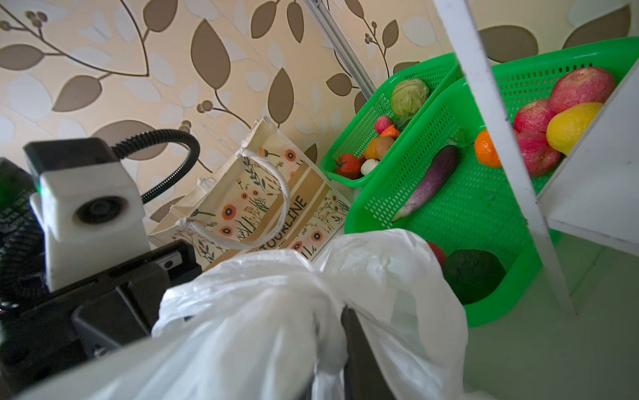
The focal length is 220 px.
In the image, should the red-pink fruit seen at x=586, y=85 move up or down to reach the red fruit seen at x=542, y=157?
Down
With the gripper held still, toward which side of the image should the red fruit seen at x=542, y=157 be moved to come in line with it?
Left
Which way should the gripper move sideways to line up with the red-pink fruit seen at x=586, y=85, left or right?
Right
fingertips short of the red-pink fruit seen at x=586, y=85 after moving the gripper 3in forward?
Yes
